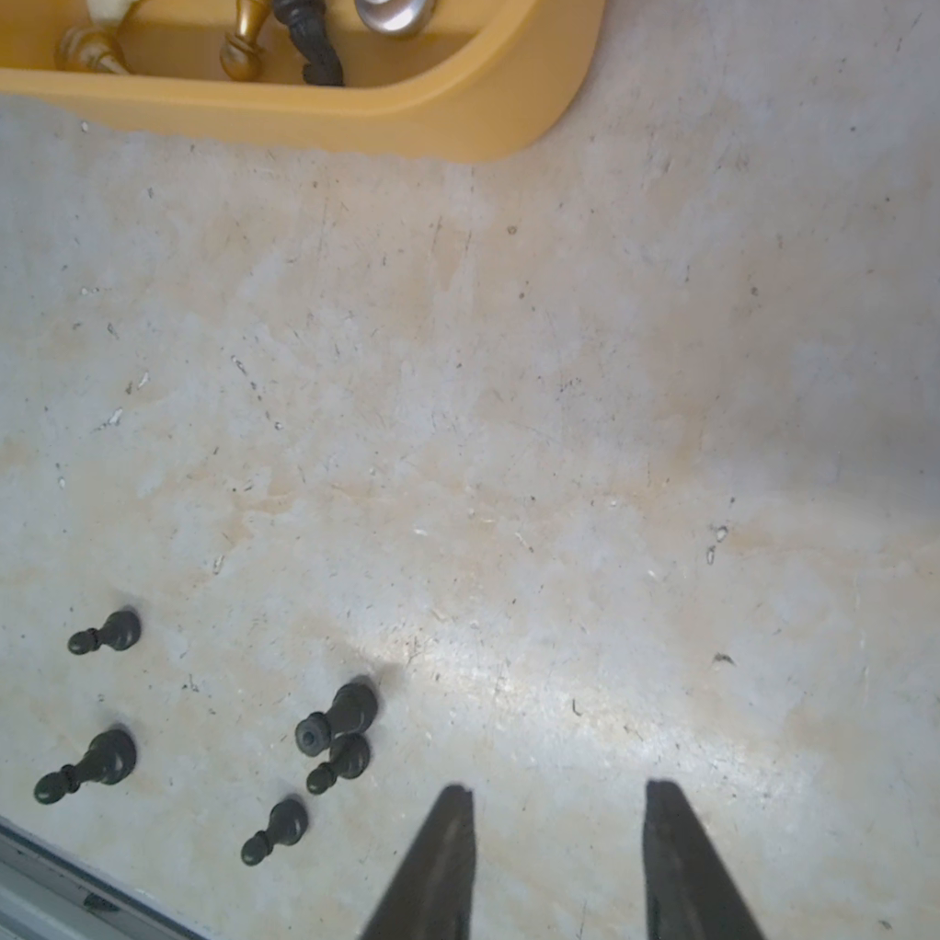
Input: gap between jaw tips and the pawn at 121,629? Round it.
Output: Around 0.25 m.
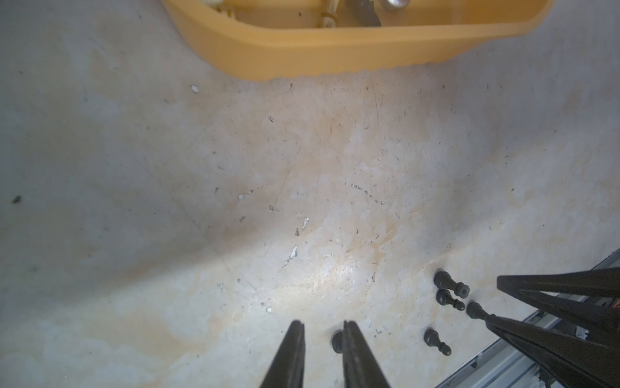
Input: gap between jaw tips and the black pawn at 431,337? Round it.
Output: Around 0.18 m.
